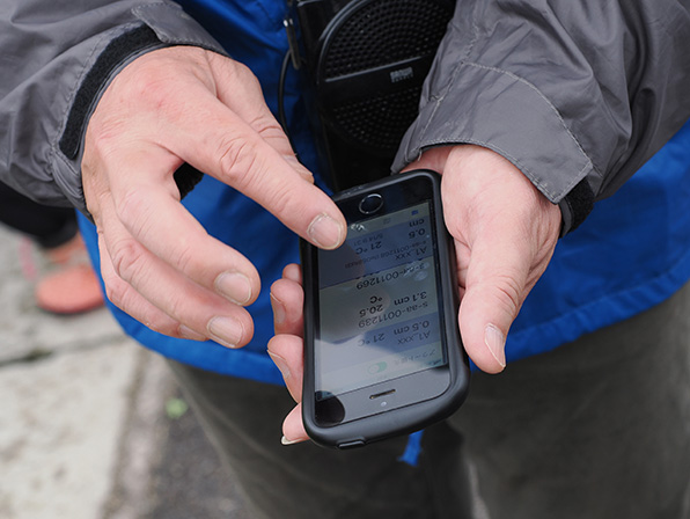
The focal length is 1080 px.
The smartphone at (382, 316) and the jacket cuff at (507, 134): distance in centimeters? 10.6
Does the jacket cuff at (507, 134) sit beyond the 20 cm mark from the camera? yes
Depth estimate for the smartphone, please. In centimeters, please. 51.0
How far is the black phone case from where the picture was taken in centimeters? 47.4
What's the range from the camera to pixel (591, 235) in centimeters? 55.7
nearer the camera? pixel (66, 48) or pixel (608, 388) pixel (66, 48)
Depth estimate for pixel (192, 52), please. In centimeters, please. 48.5
